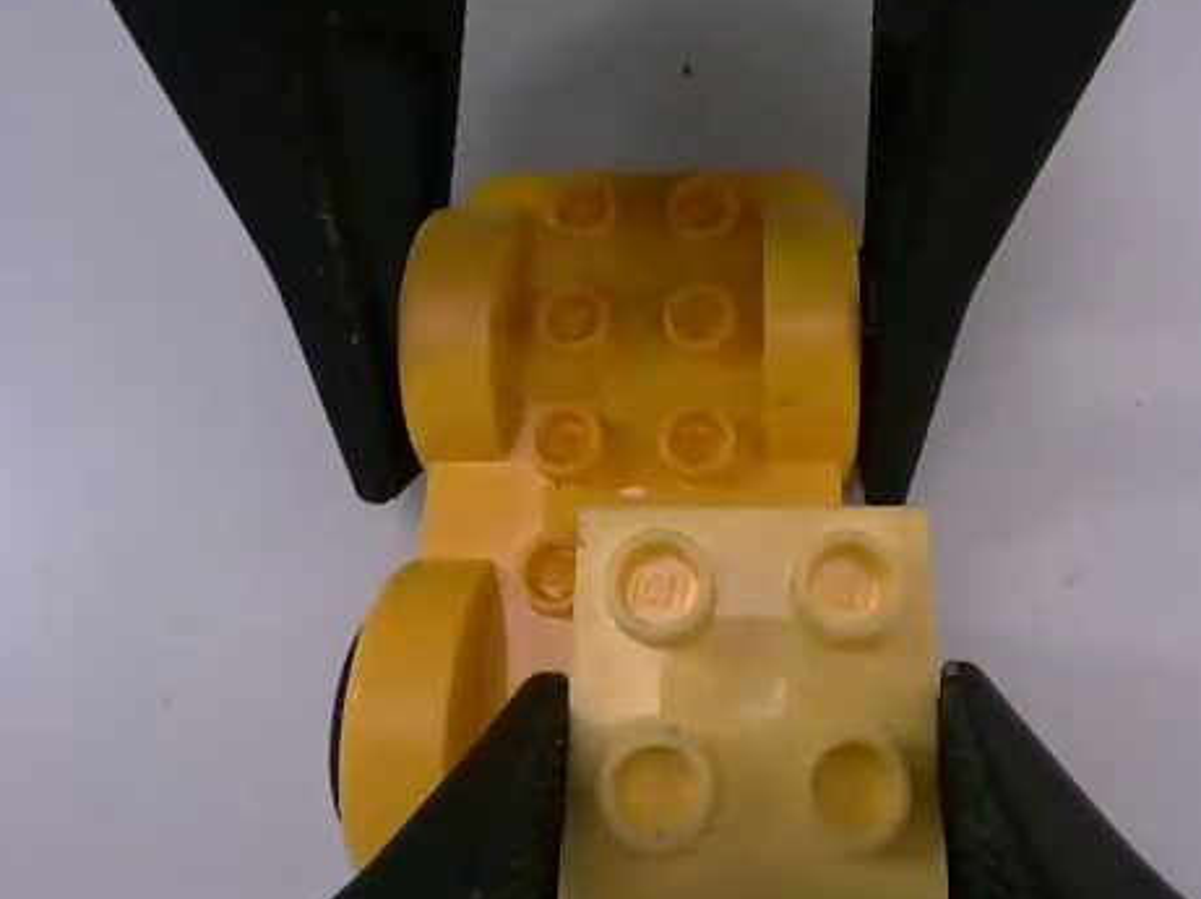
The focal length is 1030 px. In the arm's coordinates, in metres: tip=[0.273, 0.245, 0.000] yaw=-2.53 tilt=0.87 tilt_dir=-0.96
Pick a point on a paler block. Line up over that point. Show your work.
Paler block: at (754, 618)
Spot straight below the gripper: (750, 730)
Error right in the picture ≈ 0.000 m
Error up in the picture ≈ 0.009 m
Picture right, in the arm's axes = (cos(yaw), sin(yaw)) = (cos(-2.53), sin(-2.53)) = (-0.819, -0.574)
Picture up, in the arm's axes = (-sin(yaw), cos(yaw)) = (0.574, -0.819)
Move = error right × picture right + error up × picture up = 0.000 × (-0.819, -0.574) + 0.009 × (0.574, -0.819) = (0.005, -0.007) m
New position = tip + move = (0.273, 0.245) + (0.005, -0.007) = (0.278, 0.238) m
Length of the move = √(0.005² + (-0.007)²) = 0.009 m
Already lined up (within 0.02 m)? 0.009 < 0.02, so yes
